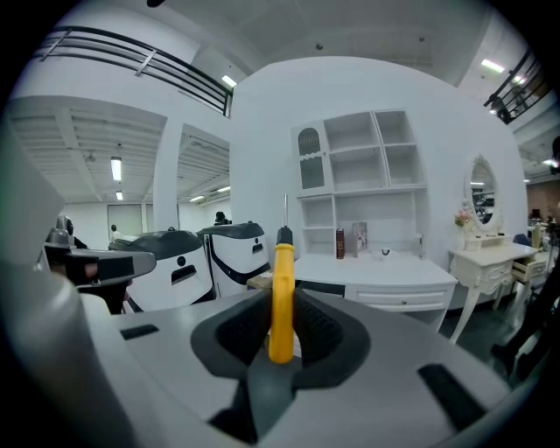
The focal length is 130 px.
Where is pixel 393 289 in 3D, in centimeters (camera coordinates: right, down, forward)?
(53.7, 31.6, 49.1)

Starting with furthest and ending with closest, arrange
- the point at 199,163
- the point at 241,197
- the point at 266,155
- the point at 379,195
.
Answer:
the point at 199,163 → the point at 241,197 → the point at 266,155 → the point at 379,195

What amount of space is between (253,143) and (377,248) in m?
1.891

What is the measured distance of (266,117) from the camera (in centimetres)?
148.4

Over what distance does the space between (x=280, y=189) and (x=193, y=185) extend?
4453 millimetres

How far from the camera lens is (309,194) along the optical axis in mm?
1019

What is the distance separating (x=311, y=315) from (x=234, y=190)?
6.522 feet

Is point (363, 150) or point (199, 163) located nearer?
point (363, 150)

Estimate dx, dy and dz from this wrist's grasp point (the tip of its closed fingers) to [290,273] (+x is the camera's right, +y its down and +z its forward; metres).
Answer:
(0.014, -0.010, 0.004)

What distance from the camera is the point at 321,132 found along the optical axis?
92.7 centimetres

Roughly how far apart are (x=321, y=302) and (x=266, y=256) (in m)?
1.310

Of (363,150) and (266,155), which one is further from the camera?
(266,155)

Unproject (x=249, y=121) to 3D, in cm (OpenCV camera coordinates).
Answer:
(-48.1, -151.9, 163.5)

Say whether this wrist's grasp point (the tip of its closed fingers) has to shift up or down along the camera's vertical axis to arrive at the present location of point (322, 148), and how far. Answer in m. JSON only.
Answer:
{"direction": "up", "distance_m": 0.651}

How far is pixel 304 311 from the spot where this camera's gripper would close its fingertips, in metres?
0.034

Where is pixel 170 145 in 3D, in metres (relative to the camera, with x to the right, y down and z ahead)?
(-1.247, -0.872, 1.078)

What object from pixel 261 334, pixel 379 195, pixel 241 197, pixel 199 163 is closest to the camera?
pixel 261 334

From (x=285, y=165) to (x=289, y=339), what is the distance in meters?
1.511

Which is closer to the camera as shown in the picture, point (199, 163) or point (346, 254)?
point (346, 254)

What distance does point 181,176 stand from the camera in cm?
329.3

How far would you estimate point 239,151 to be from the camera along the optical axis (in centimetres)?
175.6

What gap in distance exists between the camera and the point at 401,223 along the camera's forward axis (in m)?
0.901

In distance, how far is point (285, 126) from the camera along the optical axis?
1.361 m

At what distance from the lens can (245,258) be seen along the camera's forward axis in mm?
1054

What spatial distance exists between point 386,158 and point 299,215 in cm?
79.3

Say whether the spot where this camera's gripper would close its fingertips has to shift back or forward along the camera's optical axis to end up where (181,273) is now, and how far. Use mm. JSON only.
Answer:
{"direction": "forward", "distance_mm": 482}

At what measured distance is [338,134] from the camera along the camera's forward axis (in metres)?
1.074
